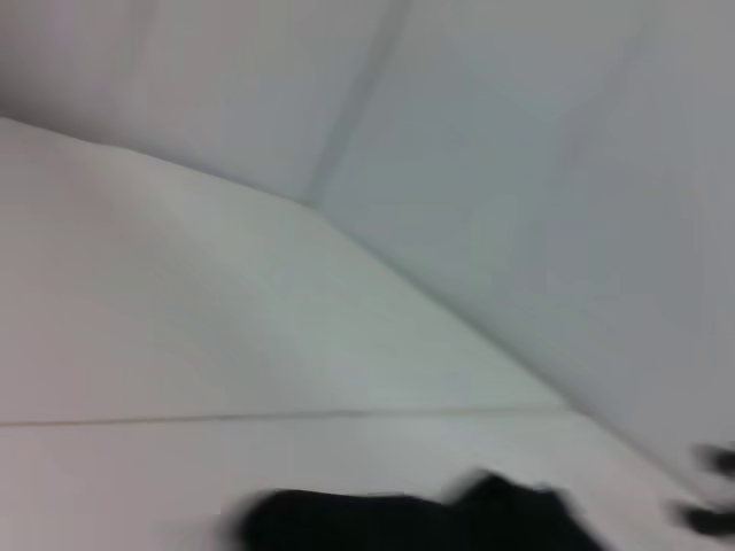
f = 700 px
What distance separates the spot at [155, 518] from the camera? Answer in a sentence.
In camera coordinates, the spot at [155, 518] has a depth of 34.5 cm.

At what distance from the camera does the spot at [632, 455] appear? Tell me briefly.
The spot at [632, 455] sits 84.5 cm from the camera.

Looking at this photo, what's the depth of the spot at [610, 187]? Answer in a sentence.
By my estimate, the spot at [610, 187] is 91.4 cm from the camera.

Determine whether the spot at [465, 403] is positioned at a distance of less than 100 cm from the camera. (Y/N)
Y

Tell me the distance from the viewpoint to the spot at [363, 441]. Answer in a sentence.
The distance between the lens and the spot at [363, 441] is 52.8 cm.

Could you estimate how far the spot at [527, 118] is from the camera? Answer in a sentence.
The spot at [527, 118] has a depth from the camera of 98.6 cm.

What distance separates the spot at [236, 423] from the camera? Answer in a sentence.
In this image, the depth of the spot at [236, 423] is roughly 46.1 cm.

